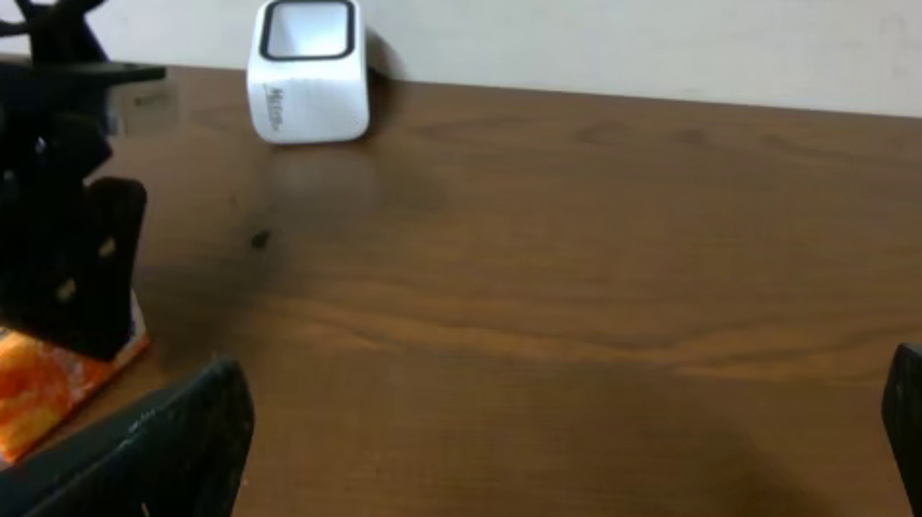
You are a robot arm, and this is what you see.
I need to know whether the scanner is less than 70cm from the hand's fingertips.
Yes.
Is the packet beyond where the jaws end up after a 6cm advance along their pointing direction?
Yes.
